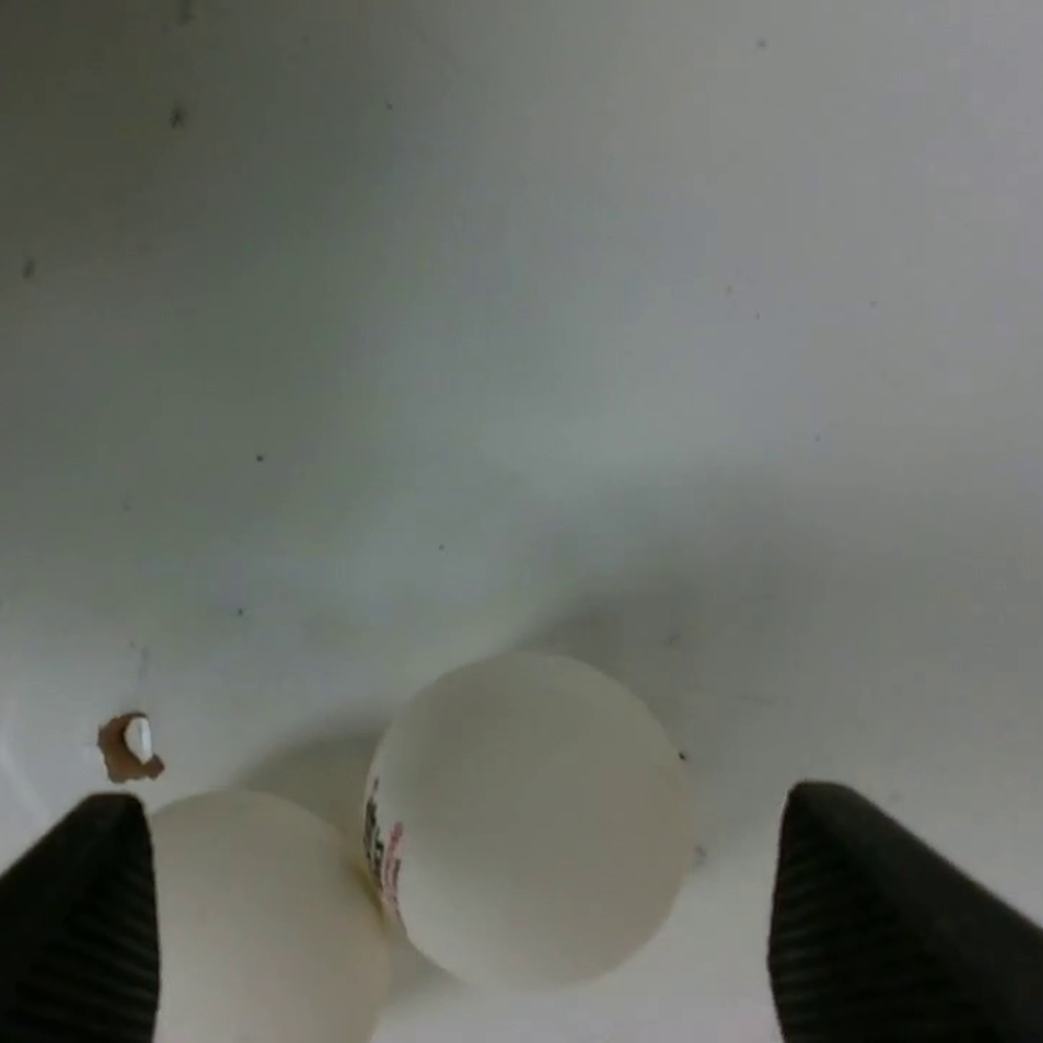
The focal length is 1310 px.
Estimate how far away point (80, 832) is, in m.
0.105
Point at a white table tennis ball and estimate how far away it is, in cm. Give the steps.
Pixel: (530, 835)
Edges: (506, 655), (547, 987)
Apparent size = √((547 − 506)² + (987 − 655)²) = 335 px
Real size ≈ 4.0 cm
Distance from the camera = focal length × real size ÷ apparent size = 1310 × 4.0 ÷ 335 = 15.6 cm
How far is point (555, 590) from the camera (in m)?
0.185
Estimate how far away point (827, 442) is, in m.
0.185
